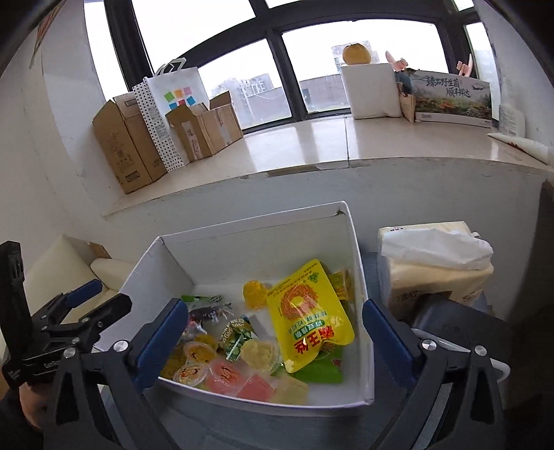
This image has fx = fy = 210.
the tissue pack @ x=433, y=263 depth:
6.0 in
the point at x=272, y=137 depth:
23.9 in
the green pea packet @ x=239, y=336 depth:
9.0 in
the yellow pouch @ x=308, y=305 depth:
9.0 in
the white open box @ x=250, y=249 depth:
11.4 in
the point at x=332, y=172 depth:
12.6 in
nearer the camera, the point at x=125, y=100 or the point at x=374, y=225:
The point at x=374, y=225
